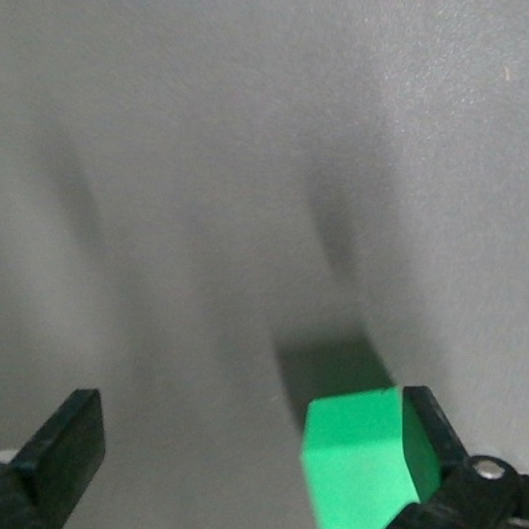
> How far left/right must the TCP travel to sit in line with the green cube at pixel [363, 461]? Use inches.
1.4 in to the right
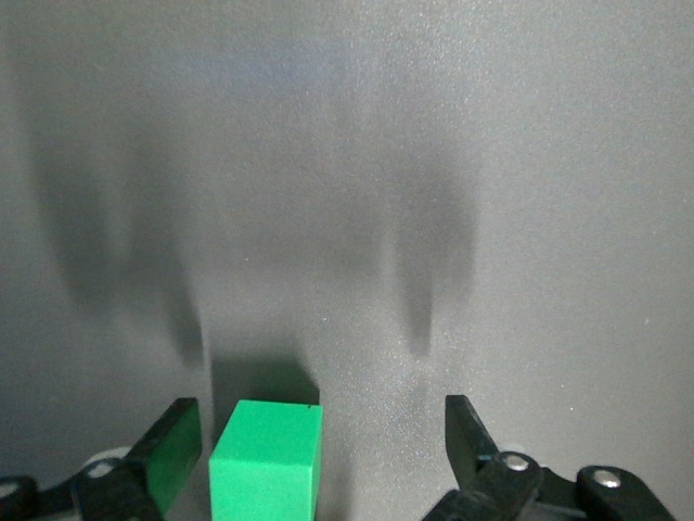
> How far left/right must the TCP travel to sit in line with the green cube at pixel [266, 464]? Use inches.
0.7 in to the left
